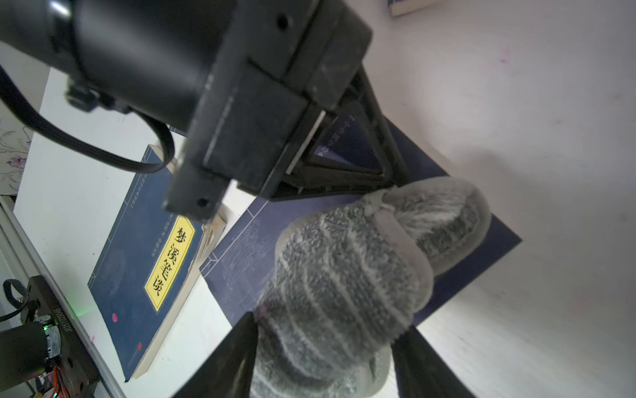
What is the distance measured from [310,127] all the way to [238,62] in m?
0.03

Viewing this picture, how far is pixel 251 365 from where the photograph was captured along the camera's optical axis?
84 millimetres

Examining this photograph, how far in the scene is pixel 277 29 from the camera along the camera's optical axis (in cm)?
6.2

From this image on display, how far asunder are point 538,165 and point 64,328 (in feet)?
1.68

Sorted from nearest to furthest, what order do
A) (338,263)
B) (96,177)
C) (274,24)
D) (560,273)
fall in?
(274,24) < (338,263) < (560,273) < (96,177)

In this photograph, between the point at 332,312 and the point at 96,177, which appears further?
the point at 96,177

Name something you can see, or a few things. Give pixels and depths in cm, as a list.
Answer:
- cloth (344,269): 8.3 cm

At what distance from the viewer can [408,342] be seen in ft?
0.25

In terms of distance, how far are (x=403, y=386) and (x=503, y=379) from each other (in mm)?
91

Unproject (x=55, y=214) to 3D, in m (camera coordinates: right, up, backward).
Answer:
(-0.392, -0.021, -0.334)

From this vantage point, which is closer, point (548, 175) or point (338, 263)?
point (338, 263)

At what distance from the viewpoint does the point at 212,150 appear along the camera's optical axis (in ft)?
0.23

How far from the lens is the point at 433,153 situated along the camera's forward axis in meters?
0.14

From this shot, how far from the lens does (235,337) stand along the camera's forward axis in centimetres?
7.9

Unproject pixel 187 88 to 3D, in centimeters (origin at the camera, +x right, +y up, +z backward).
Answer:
(-4.3, 3.4, -7.4)

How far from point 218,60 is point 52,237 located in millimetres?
465

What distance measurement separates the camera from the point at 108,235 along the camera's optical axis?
0.884 ft

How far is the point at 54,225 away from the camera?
333mm
